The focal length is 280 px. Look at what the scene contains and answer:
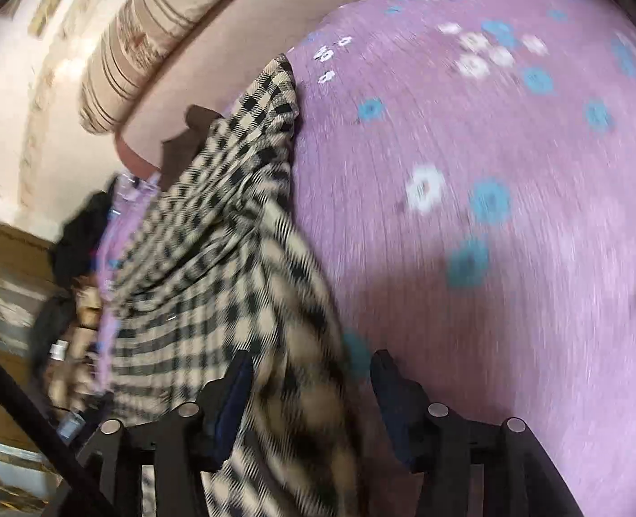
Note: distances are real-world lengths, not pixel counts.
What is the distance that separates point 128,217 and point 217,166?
49.2 centimetres

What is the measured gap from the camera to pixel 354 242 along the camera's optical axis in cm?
13.4

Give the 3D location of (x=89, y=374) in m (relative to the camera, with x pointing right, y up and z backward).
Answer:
(-0.542, -0.258, -0.442)

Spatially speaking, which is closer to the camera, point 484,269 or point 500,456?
point 500,456

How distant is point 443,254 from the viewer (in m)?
0.10

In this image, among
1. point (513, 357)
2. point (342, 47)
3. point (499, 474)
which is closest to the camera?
point (499, 474)

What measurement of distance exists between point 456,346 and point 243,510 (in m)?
0.14

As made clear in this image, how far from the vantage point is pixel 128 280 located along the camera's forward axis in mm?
324

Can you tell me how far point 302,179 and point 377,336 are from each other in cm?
11.8

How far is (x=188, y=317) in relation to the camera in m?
0.21

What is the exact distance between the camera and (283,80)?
21.5 cm

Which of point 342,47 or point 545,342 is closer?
point 545,342

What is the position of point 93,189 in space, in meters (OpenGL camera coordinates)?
(-0.925, 0.314, -0.848)

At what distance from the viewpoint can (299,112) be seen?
0.22 metres

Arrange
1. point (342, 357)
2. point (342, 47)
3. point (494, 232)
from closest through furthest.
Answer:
point (494, 232) < point (342, 357) < point (342, 47)

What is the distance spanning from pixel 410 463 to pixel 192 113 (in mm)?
453

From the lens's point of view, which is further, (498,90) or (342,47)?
(342,47)

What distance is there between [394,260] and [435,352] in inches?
1.70

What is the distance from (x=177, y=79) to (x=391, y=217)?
529 millimetres

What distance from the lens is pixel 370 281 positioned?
4.72 inches

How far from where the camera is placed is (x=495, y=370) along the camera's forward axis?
7.2cm

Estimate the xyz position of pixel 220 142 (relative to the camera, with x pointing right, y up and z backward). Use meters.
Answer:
(-0.107, 0.131, -0.278)

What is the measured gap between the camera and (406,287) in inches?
4.22
